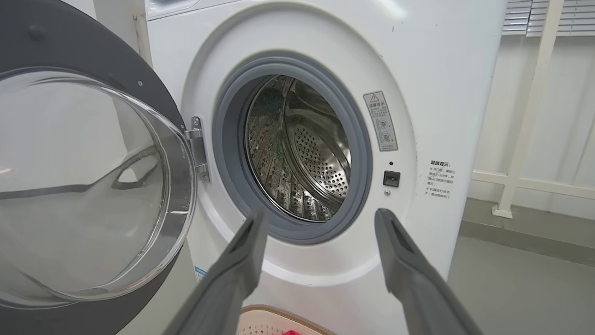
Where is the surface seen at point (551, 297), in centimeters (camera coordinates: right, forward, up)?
(80.3, 73.3, -40.4)

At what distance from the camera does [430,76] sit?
312mm

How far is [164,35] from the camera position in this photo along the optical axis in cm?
54.3

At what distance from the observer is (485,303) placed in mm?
727

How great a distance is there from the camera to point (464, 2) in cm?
28.0

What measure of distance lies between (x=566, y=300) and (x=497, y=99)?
31.54 inches

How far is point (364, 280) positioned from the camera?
0.426 meters

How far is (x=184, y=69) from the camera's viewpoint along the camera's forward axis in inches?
21.23

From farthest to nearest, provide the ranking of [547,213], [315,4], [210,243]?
[547,213] → [210,243] → [315,4]

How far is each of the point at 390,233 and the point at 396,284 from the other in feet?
0.055

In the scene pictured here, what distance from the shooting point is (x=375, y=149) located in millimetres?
386

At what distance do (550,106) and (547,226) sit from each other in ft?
1.601

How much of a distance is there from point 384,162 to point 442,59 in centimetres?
14.5

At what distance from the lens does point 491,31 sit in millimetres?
271

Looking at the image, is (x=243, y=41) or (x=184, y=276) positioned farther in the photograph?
(x=184, y=276)

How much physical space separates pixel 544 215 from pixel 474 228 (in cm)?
34.0

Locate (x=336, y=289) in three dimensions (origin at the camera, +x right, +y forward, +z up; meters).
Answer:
(0.072, 0.465, -0.223)

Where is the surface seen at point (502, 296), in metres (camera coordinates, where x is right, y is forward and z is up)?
(0.646, 0.752, -0.403)

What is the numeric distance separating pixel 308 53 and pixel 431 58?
175mm

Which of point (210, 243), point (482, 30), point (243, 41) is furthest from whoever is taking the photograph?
point (210, 243)

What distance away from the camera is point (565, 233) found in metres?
0.929

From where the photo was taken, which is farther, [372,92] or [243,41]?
[243,41]

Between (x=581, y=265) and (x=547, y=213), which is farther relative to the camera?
(x=547, y=213)
